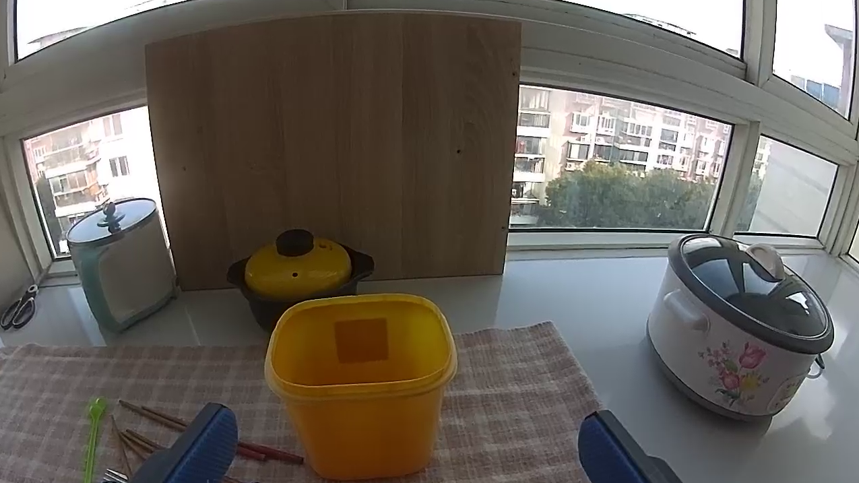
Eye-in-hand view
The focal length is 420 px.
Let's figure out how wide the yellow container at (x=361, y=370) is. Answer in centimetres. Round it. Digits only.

13

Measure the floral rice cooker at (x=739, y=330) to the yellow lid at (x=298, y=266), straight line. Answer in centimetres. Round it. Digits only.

53

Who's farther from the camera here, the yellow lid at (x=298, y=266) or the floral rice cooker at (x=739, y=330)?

yellow lid

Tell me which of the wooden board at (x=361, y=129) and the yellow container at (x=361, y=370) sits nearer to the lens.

yellow container

